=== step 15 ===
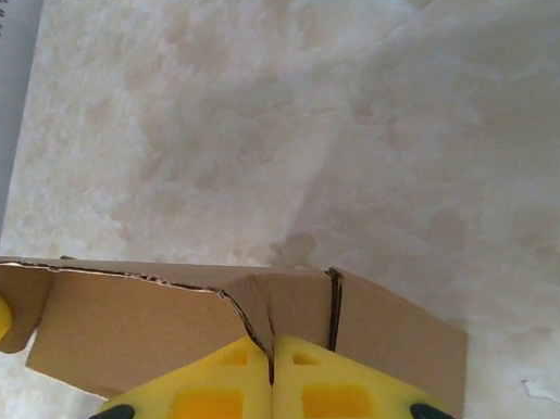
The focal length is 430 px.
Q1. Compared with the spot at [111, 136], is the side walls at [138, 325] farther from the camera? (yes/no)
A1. no

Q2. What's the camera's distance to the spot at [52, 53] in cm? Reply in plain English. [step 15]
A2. Relative to the camera, the spot at [52, 53] sits at a depth of 60.6 cm.

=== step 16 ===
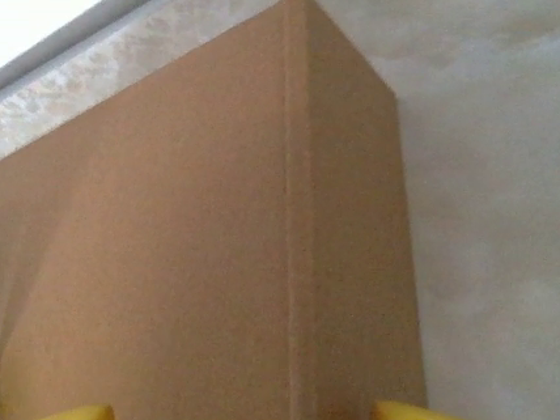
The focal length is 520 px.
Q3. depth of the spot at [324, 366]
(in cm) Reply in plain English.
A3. The depth of the spot at [324, 366] is 8.4 cm.

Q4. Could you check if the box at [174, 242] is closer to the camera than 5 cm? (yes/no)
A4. no

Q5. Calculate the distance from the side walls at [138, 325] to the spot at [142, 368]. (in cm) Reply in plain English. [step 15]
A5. From the side walls at [138, 325] to the spot at [142, 368] it is 1.5 cm.

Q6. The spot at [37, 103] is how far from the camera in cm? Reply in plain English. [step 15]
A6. The spot at [37, 103] sits 60.8 cm from the camera.

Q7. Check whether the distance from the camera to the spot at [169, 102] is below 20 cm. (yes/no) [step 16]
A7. yes

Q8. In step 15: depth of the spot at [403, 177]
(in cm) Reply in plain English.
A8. The image puts the spot at [403, 177] at a depth of 26.8 cm.

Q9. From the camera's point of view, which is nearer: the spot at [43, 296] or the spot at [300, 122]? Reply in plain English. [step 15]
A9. From the camera's viewpoint, the closer of the spot at [43, 296] and the spot at [300, 122] is the spot at [43, 296].

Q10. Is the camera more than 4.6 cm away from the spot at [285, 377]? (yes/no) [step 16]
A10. yes

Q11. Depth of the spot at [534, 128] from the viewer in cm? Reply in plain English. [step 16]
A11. The range from the camera to the spot at [534, 128] is 12.7 cm.

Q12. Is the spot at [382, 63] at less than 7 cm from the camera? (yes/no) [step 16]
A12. no

